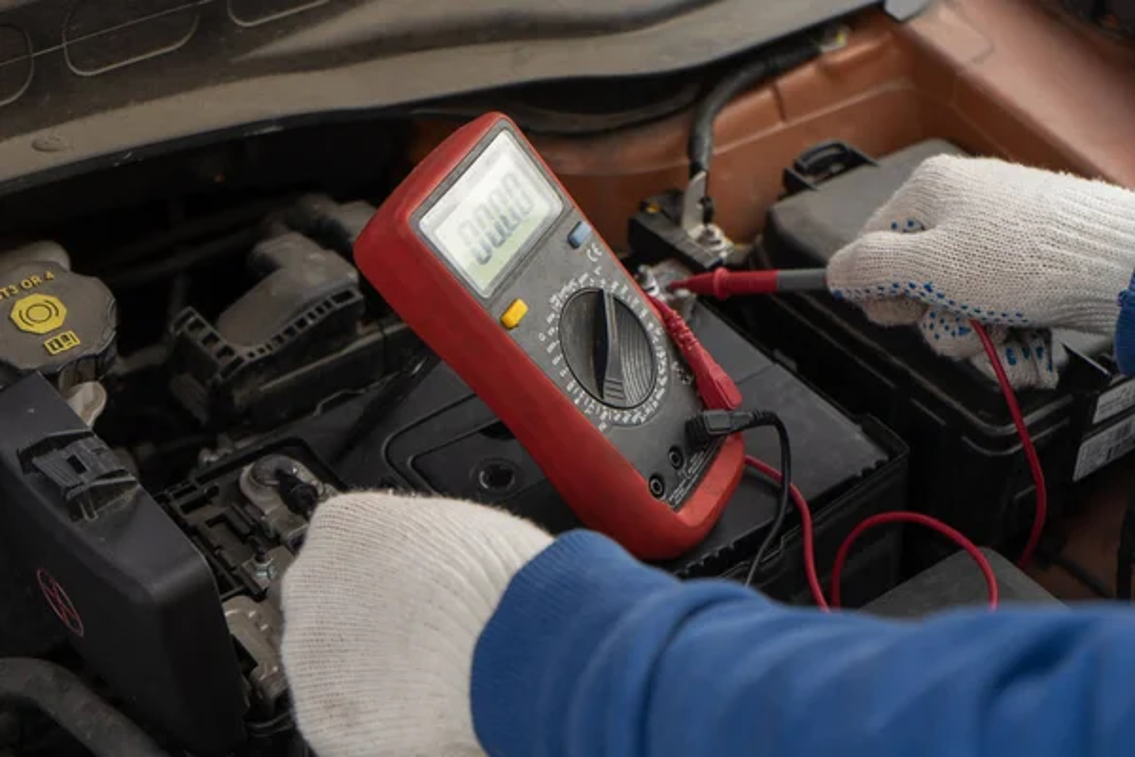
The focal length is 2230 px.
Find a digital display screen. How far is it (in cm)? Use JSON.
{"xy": [492, 212], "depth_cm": 82.2}
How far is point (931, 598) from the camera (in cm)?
86.1
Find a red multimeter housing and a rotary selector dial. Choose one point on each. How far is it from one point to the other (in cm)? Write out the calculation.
Red multimeter housing: pixel (549, 337), depth ≈ 82.0 cm
Rotary selector dial: pixel (608, 349), depth ≈ 83.5 cm
Gap in the image plane ≈ 2.2 cm
Depth gap = 83.5 - 82.0 = 1.5 cm
Straight-line distance = √(gap in the image plane² + depth gap²) = √(2.2² + 1.5²) = 2.7 cm
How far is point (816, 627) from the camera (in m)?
0.640
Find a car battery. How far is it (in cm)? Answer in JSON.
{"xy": [818, 436], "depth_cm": 90.4}
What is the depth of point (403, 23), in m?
0.955
